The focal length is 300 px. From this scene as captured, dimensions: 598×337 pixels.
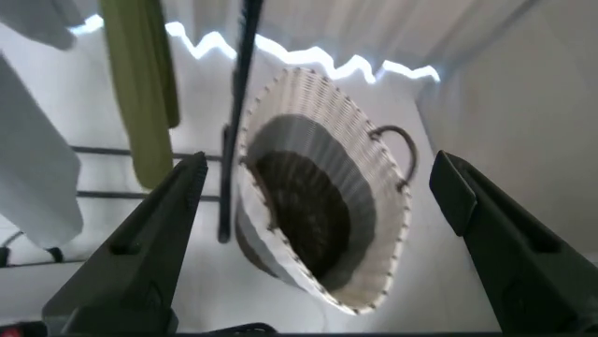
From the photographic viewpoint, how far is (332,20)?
1.222 meters

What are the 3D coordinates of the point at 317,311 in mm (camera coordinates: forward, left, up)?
(917, -61, -436)

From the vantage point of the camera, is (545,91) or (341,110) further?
(545,91)

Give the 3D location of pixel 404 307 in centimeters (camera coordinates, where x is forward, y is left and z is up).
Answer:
(105.4, -37.6, -49.0)

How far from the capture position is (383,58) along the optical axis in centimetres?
141.4

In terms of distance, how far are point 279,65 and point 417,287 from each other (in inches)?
41.55

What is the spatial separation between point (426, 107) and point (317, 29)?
0.636 meters

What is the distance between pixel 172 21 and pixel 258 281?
1035 millimetres

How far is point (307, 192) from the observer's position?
103.3 centimetres

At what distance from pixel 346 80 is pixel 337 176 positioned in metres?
0.647

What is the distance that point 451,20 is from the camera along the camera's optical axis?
4.026 ft

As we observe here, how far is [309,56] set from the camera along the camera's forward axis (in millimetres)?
1396

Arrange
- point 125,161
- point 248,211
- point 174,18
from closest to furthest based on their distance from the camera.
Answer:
point 248,211 → point 125,161 → point 174,18

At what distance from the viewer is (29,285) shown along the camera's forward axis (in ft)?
2.451

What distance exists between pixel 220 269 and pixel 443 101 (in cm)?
116.9

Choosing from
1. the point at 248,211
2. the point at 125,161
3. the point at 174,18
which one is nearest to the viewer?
the point at 248,211

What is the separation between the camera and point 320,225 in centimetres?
100.1

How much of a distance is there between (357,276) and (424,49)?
111.6cm

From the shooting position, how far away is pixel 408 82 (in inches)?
60.27

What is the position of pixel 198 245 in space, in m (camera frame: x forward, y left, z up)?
(0.909, 0.298, -0.234)

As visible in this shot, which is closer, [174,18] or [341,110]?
[341,110]

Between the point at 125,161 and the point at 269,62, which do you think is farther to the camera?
the point at 269,62

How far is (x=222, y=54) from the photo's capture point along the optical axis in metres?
1.254
